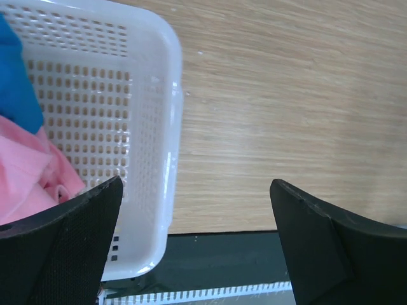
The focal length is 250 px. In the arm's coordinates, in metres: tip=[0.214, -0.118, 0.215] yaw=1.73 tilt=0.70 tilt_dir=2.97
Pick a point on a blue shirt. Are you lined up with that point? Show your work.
Blue shirt: pixel (11, 76)
Going straight down, the gripper lands at: (172, 151)
Offset right in the image ≈ -0.137 m
Offset up in the image ≈ 0.070 m
Image right, in the arm's axes = (cos(yaw), sin(yaw)) = (cos(1.73), sin(1.73)) = (-0.159, 0.987)
Image up, in the arm's axes = (-sin(yaw), cos(yaw)) = (-0.987, -0.159)
Move = offset right × image right + offset up × image up = -0.137 × (-0.159, 0.987) + 0.070 × (-0.987, -0.159) = (-0.047, -0.146) m
Target = tip + move = (0.214, -0.118) + (-0.047, -0.146) = (0.167, -0.264) m
Length of the move = √((-0.047)² + (-0.146)²) = 0.153 m
Lined up (within 0.02 m)? 0.153 ≥ 0.02, so no
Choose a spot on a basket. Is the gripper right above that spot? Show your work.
Basket: pixel (156, 114)
Going straight down, the gripper lands at: (172, 151)
Offset right in the image ≈ -0.013 m
Offset up in the image ≈ 0.034 m
Image right, in the arm's axes = (cos(yaw), sin(yaw)) = (cos(1.73), sin(1.73)) = (-0.159, 0.987)
Image up, in the arm's axes = (-sin(yaw), cos(yaw)) = (-0.987, -0.159)
Move = offset right × image right + offset up × image up = -0.013 × (-0.159, 0.987) + 0.034 × (-0.987, -0.159) = (-0.031, -0.018) m
Target = tip + move = (0.214, -0.118) + (-0.031, -0.018) = (0.183, -0.136) m
Length of the move = √((-0.031)² + (-0.018)²) = 0.036 m
Lined up (within 0.02 m)? 0.036 ≥ 0.02, so no
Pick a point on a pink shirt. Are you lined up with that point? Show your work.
Pink shirt: pixel (25, 172)
Going straight down, the gripper lands at: (172, 151)
Offset right in the image ≈ -0.116 m
Offset up in the image ≈ -0.004 m
Image right, in the arm's axes = (cos(yaw), sin(yaw)) = (cos(1.73), sin(1.73)) = (-0.159, 0.987)
Image up, in the arm's axes = (-sin(yaw), cos(yaw)) = (-0.987, -0.159)
Move = offset right × image right + offset up × image up = -0.116 × (-0.159, 0.987) + (-0.004) × (-0.987, -0.159) = (0.022, -0.114) m
Target = tip + move = (0.214, -0.118) + (0.022, -0.114) = (0.236, -0.232) m
Length of the move = √(0.022² + (-0.114)²) = 0.116 m
Lined up (within 0.02 m)? 0.116 ≥ 0.02, so no
